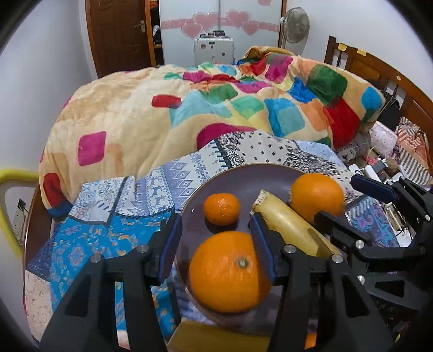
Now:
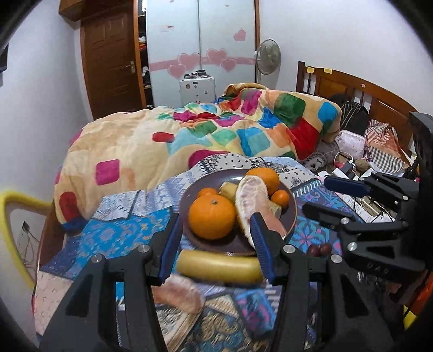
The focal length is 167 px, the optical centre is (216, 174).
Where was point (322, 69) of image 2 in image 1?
[355, 49]
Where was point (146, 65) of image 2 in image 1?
[157, 23]
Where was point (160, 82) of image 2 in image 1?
[172, 41]
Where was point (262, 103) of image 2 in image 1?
[292, 72]
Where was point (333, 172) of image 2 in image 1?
[365, 169]
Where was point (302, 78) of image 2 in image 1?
[332, 54]
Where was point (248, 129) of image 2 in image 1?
[278, 100]
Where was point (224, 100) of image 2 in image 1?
[245, 63]
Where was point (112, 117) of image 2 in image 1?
[110, 78]
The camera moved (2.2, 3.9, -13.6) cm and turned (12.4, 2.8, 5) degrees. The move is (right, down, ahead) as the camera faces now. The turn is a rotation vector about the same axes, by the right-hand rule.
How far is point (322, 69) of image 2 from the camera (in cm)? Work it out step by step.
In image 1: (355, 49)
Lens distortion: too large to triangulate
Depth ≈ 103.5 cm
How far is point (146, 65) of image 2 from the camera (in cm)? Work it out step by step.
In image 1: (157, 23)
Lens distortion: too large to triangulate
Depth ≈ 149.1 cm
